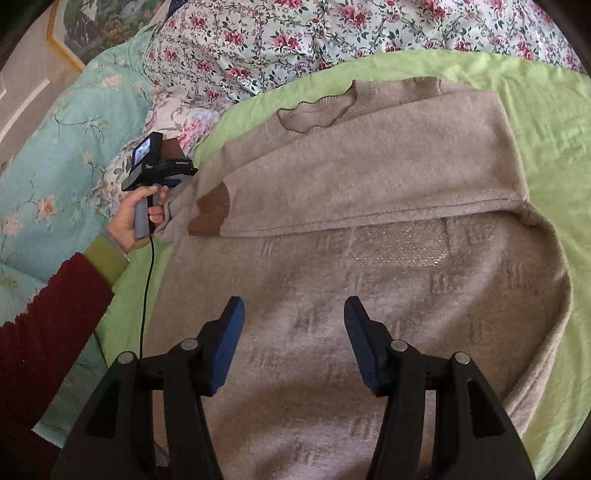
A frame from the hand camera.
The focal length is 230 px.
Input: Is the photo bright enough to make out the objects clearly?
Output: Yes, it's well lit
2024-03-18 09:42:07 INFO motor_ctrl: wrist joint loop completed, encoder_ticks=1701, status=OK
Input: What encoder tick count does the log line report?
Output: 1701 ticks
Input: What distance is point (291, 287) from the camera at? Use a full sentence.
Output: Relative to the camera, point (291, 287) sits at a depth of 18.7 cm.
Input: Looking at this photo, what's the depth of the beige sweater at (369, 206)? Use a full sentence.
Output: The distance from the camera to the beige sweater at (369, 206) is 18.1 cm.
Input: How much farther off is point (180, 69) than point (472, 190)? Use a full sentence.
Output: Point (180, 69) sits deeper in the scene than point (472, 190), by 27.8 cm.
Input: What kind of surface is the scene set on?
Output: It is a bed with a light green sheet.
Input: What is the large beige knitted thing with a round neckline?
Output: A sweater
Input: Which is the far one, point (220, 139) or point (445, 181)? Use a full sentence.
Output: Comparing point (445, 181) and point (220, 139), the more distant object is point (220, 139).
